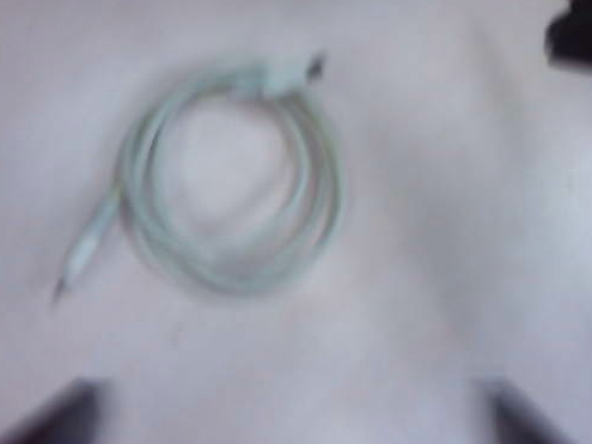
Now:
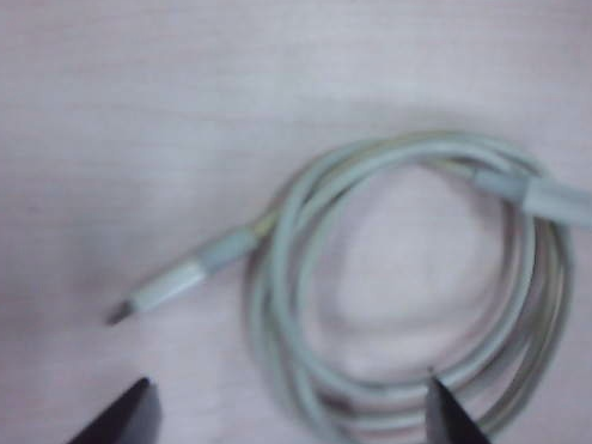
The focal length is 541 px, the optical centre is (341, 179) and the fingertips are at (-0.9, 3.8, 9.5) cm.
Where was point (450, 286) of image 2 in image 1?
[260, 168]
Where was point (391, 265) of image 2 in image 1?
[217, 176]
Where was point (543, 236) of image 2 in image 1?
[293, 109]
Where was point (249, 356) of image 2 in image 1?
[155, 275]
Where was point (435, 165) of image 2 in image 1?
[203, 104]
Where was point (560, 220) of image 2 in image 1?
[285, 90]
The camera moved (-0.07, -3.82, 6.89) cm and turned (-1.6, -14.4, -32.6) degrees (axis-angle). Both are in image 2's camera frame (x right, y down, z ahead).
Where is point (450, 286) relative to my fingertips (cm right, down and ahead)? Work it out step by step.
Same point in image 1: (260, 168)
Lens distortion: small
Without the rotation = (260, 168) rotated by (1.6, 14.4, 32.6) degrees = (412, 150)
Parallax in y = 150 − 286 = -136 px
Pixels from centre = 150 − 179 = -29 px
Depth = (focal length × move down − pixels from centre × move ahead) ÷ parallax = (541 × (-3.82) − (-29) × 6.89) ÷ (-136) = (-2066.62 − (-199.81)) ÷ (-136) = -1866.81 ÷ (-136) = 13.7 cm
Right of the camera = (x − centre x) × depth ÷ focal length = (450 − 341) × 13.7 ÷ 541 = 2.8 cm
Down from the camera = (y − centre y) × depth ÷ focal length = (286 − 179) × 13.7 ÷ 541 = 2.7 cm
Offset = (right, down, depth) − fingertips = (2.8, 2.7, 13.7) − (-0.9, 3.8, 9.5) = (3.7, -1.1, 4.2) cm
Would the fingertips close on that exact spot? no
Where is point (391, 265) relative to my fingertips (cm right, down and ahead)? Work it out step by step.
Same point in image 1: (217, 176)
Lens distortion: small
Without the rotation = (217, 176) rotated by (1.6, 14.4, 32.6) degrees = (373, 134)
Parallax in y = 134 − 265 = -131 px
Pixels from centre = 134 − 179 = -45 px
Depth = (focal length × move down − pixels from centre × move ahead) ÷ parallax = (541 × (-3.82) − (-45) × 6.89) ÷ (-131) = (-2066.62 − (-310.05)) ÷ (-131) = -1756.57 ÷ (-131) = 13.4 cm
Right of the camera = (x − centre x) × depth ÷ focal length = (391 − 341) × 13.4 ÷ 541 = 1.2 cm
Down from the camera = (y − centre y) × depth ÷ focal length = (265 − 179) × 13.4 ÷ 541 = 2.1 cm
Offset = (right, down, depth) − fingertips = (1.2, 2.1, 13.4) − (-0.9, 3.8, 9.5) = (2.1, -1.7, 3.9) cm
Would the fingertips close on that exact spot? no
